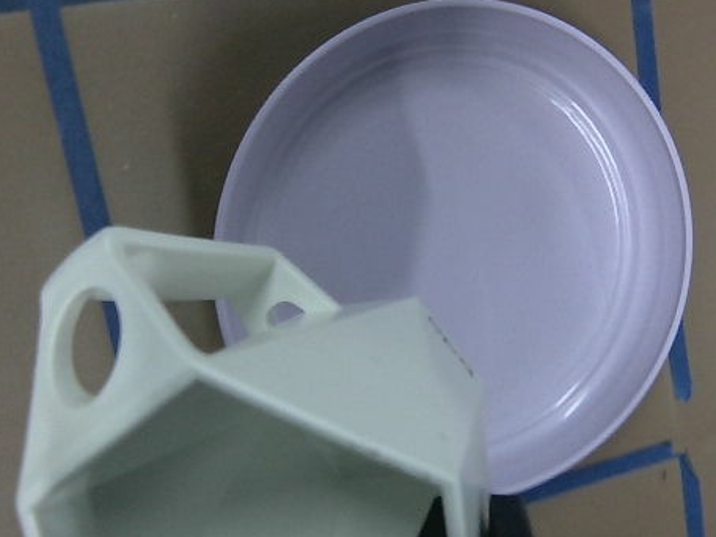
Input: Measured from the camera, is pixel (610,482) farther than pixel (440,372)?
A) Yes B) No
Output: A
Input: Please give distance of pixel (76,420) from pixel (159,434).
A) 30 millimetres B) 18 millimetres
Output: B
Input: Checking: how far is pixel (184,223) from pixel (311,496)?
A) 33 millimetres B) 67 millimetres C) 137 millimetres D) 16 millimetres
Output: C
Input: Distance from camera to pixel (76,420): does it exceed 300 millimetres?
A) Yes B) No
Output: B
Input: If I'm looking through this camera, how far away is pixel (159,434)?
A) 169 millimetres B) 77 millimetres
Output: A
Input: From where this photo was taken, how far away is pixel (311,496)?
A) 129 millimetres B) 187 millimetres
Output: B
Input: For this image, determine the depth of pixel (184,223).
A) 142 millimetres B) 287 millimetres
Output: B
